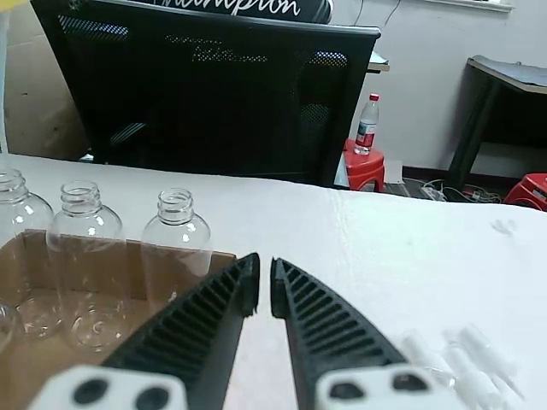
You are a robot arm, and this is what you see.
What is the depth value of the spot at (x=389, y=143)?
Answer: 215.2 cm
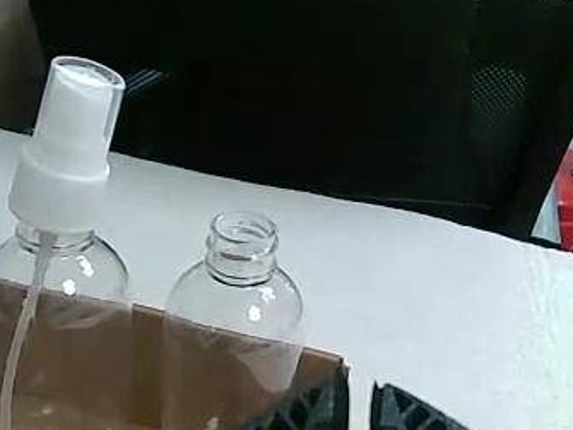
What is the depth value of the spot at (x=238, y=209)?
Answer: 43.5 cm
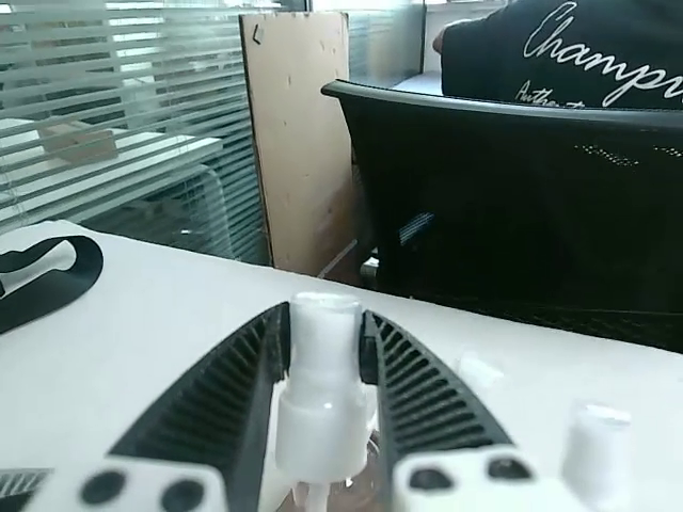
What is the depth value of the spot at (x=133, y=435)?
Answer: 8.5 cm
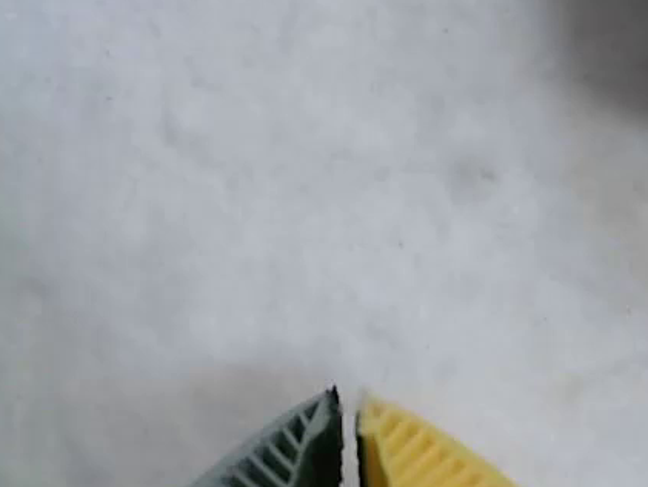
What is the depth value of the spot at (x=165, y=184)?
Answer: 17.4 cm
